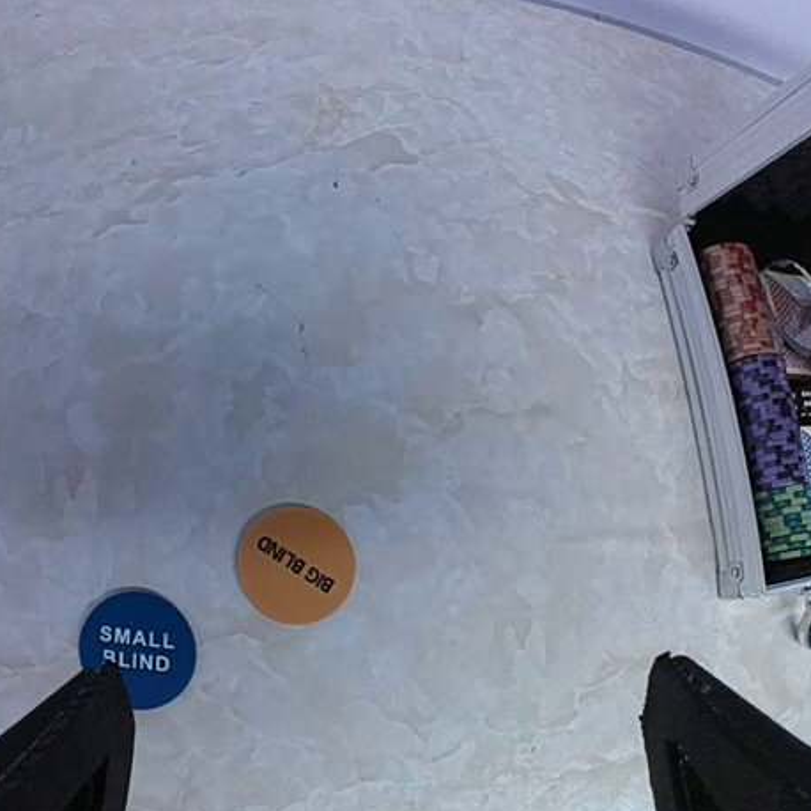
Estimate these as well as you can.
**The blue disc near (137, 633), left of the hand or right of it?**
left

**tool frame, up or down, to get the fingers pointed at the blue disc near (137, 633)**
down

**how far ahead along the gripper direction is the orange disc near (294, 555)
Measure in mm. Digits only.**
133

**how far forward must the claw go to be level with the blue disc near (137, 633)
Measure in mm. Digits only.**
100

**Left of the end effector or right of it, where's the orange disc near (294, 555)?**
left

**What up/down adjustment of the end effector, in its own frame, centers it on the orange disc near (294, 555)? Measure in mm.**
down: 81

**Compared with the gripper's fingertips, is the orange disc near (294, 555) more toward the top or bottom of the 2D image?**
top

